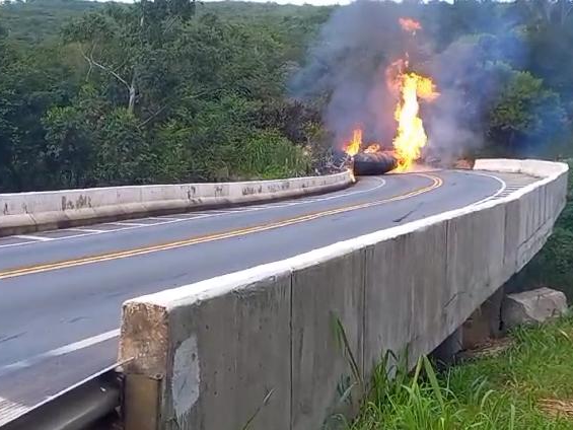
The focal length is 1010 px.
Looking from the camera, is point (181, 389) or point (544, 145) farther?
point (544, 145)

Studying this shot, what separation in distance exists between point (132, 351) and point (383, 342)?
3.43 meters

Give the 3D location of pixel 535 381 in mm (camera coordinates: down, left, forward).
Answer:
(1428, -2134, 8551)

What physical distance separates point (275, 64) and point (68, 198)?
46.4m

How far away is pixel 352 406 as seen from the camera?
21.3 feet

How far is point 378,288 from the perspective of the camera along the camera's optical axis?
729 centimetres

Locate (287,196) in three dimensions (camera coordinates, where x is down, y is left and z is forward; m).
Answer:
(-0.62, -0.03, 33.14)

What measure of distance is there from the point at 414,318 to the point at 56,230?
10950 mm

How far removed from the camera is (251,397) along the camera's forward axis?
5.00 metres

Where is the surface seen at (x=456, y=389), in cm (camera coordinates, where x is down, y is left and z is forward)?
(140, -137, 804)

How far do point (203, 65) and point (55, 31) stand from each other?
38.6 metres

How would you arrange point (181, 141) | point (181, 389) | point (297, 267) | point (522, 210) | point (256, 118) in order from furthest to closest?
point (256, 118) > point (181, 141) > point (522, 210) > point (297, 267) > point (181, 389)

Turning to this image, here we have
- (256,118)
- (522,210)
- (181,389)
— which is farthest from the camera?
(256,118)

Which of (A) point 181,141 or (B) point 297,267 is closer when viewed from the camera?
(B) point 297,267

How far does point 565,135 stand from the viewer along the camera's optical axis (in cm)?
5864

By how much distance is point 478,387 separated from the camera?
25.6 feet

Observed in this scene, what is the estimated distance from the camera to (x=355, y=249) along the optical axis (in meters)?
6.73

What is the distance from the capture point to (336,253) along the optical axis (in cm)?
638

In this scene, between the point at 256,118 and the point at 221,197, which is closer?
the point at 221,197

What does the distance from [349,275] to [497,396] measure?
71.6 inches

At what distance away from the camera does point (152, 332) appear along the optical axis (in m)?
4.20

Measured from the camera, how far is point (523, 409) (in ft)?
22.8

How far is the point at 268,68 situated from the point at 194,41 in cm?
2077
